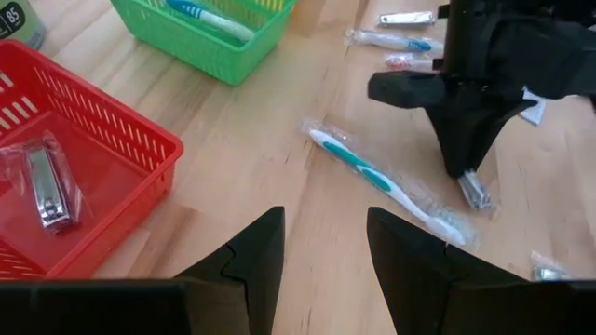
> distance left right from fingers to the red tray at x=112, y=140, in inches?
left: 6.0 in
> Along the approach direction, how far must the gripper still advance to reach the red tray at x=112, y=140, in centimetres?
12.3 cm
